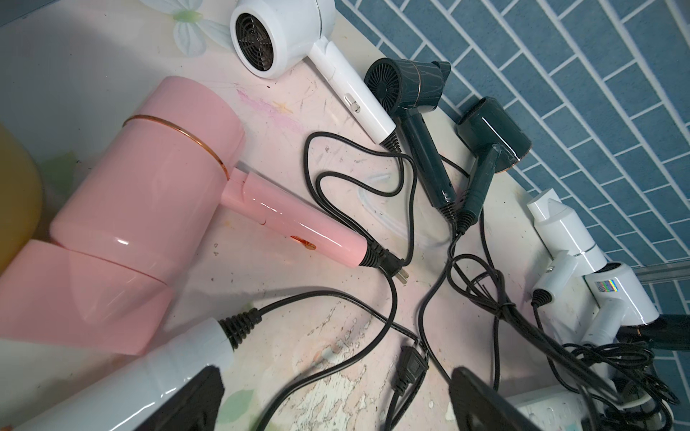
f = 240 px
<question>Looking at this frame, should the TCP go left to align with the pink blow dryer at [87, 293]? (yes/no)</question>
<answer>Yes</answer>
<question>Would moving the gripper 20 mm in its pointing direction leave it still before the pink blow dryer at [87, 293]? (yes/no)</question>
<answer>Yes</answer>
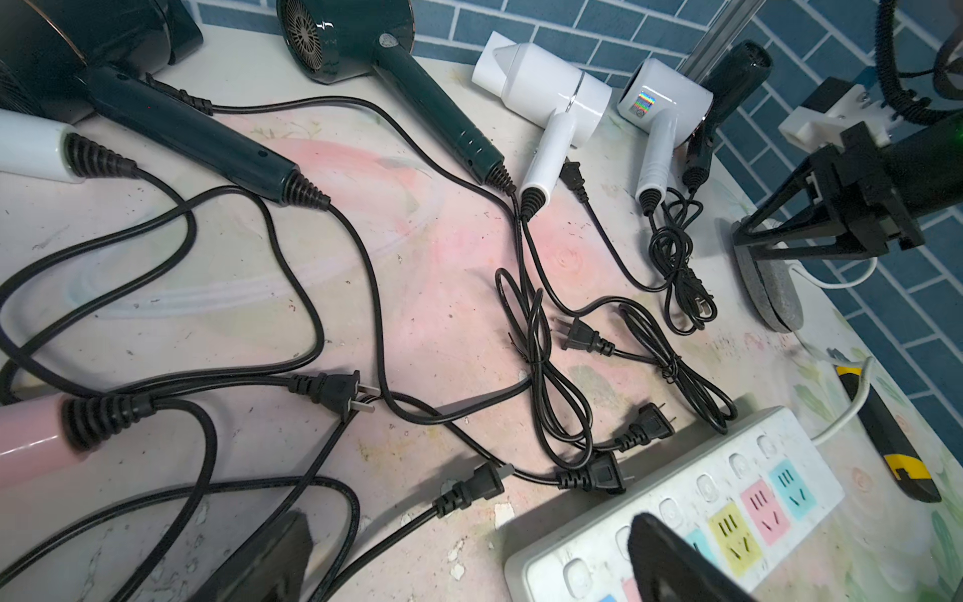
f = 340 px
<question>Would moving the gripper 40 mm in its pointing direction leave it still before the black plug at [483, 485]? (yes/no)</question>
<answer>Yes</answer>
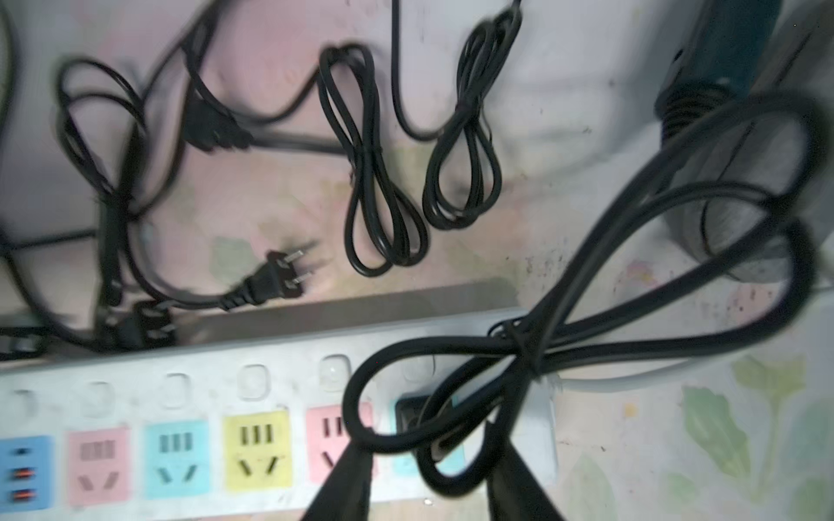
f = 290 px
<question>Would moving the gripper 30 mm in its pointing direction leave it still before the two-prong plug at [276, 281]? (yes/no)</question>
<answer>Yes</answer>
